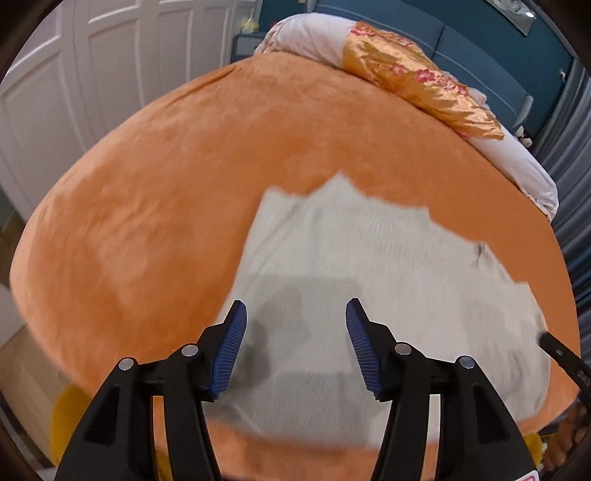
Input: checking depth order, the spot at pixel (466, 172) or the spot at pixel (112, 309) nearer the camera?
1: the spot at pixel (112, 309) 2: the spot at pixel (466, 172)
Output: 1: the spot at pixel (112, 309)
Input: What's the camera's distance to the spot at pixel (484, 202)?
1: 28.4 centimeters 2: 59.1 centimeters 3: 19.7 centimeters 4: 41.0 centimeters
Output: 4: 41.0 centimeters
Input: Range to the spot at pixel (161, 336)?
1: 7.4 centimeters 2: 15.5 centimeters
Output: 2: 15.5 centimeters
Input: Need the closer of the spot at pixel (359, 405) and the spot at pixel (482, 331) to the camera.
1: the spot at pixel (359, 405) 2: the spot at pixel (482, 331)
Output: 1: the spot at pixel (359, 405)
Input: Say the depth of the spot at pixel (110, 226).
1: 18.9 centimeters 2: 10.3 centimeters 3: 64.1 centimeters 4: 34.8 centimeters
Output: 1: 18.9 centimeters
